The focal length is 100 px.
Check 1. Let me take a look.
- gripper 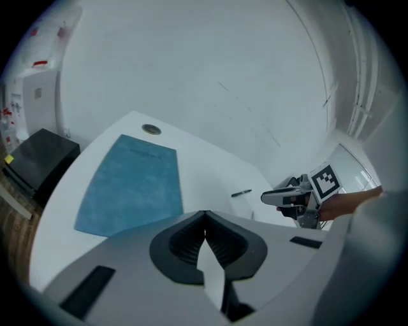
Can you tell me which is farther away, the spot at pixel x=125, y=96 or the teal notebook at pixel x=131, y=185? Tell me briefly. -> I'd go with the spot at pixel x=125, y=96.
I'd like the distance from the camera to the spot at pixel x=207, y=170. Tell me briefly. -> The camera is 30.0 cm from the spot at pixel x=207, y=170.
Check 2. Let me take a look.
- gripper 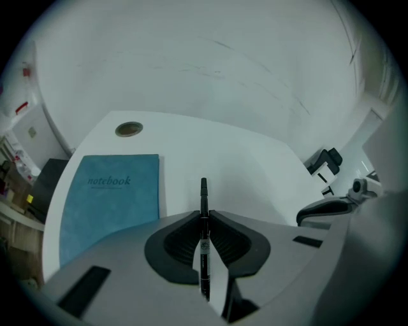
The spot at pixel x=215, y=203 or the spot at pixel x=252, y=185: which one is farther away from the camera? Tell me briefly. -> The spot at pixel x=252, y=185, I'd say.
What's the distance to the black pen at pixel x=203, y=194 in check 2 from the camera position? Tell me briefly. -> Maybe 12.9 cm.
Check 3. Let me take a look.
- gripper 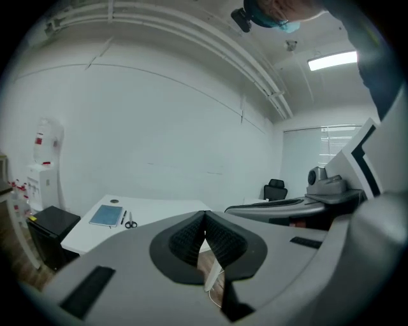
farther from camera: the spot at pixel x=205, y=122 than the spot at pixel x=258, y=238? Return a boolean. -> true
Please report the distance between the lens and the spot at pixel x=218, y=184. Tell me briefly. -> Maybe 136.0 cm.
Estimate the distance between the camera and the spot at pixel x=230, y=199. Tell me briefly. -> Close to 148.1 cm.
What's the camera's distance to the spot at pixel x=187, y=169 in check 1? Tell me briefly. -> It's 25.1 cm away.
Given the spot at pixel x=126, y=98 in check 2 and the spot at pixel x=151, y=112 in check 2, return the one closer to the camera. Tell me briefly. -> That would be the spot at pixel x=151, y=112 in check 2.
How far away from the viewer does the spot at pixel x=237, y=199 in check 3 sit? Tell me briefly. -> Estimated at 156.1 cm.
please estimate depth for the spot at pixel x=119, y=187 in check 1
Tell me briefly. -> Approximately 11.3 cm.
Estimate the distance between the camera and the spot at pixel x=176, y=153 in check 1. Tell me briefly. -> Maybe 27.8 cm.
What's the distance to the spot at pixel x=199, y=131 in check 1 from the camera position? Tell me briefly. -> 66.1 cm from the camera.
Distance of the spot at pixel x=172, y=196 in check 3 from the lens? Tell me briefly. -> Roughly 105.3 cm.
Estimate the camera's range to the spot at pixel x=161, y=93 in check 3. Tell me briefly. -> It's about 92.7 cm away.
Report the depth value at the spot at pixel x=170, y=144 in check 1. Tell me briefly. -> About 28.8 cm from the camera.
